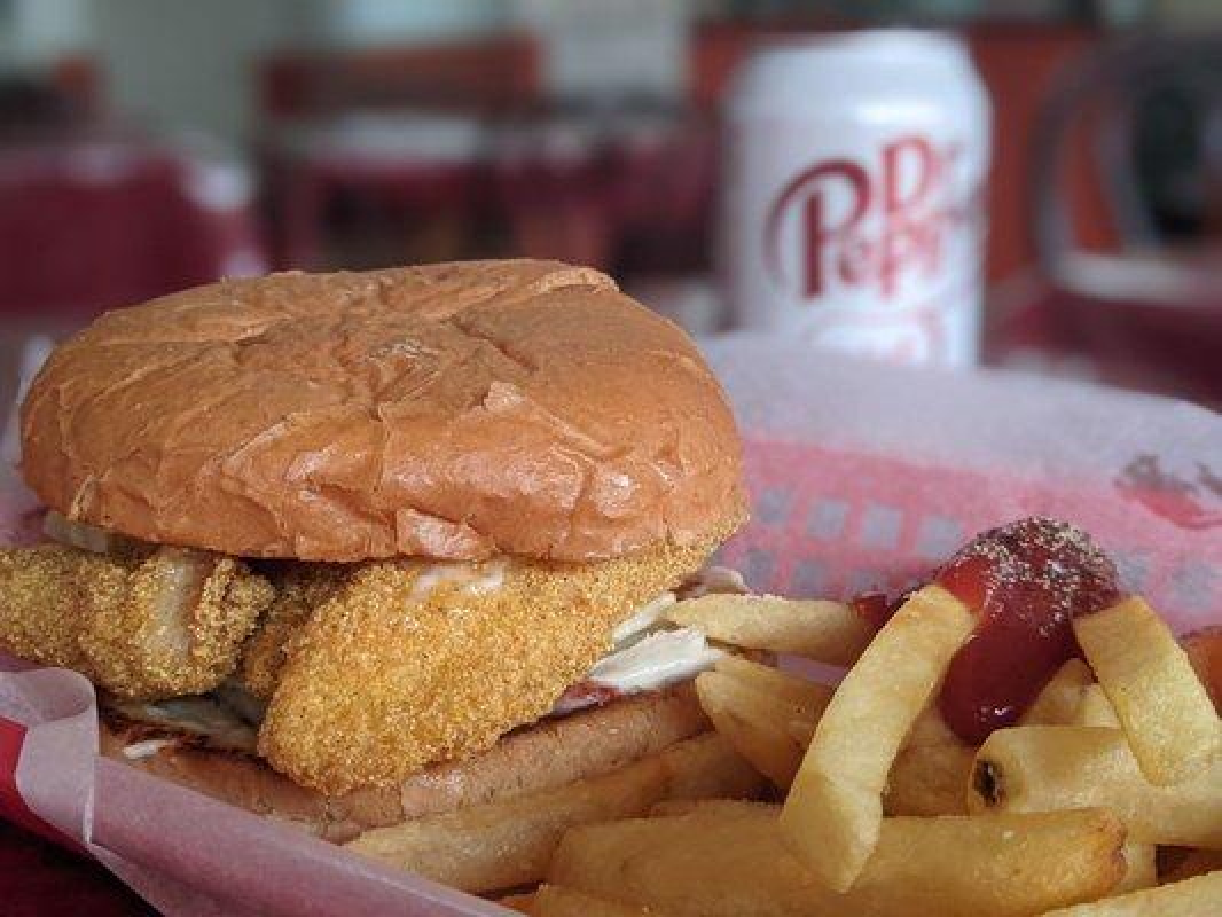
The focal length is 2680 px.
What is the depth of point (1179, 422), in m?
0.543
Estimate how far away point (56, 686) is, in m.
0.456
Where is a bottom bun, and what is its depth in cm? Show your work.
Pixel: (432, 785)
Opposite edges: (106, 753), (707, 730)
Apparent span = √((707 − 106)² + (753 − 730)²) = 601 px
True span ≈ 10.2 cm
Depth = focal length × true span / apparent span = 2680 × 10.2 / 601 = 45.5 cm
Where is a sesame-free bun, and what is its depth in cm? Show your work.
Pixel: (388, 420)
Opposite edges: (24, 413), (732, 420)
Apparent span = √((732 − 24)² + (420 − 413)²) = 708 px
True span ≈ 11.9 cm
Depth = focal length × true span / apparent span = 2680 × 11.9 / 708 = 45.0 cm
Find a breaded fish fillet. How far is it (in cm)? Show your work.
Pixel: (443, 663)
Opposite edges: (260, 737), (705, 558)
Apparent span = √((705 − 260)² + (737 − 558)²) = 480 px
True span ≈ 7.8 cm
Depth = focal length × true span / apparent span = 2680 × 7.8 / 480 = 43.5 cm
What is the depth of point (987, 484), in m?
0.542
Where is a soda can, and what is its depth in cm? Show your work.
Pixel: (858, 193)
Opposite edges: (842, 33), (874, 356)
Apparent span = √((874 − 842)² + (356 − 33)²) = 325 px
True span ≈ 7.8 cm
Depth = focal length × true span / apparent span = 2680 × 7.8 / 325 = 64.3 cm
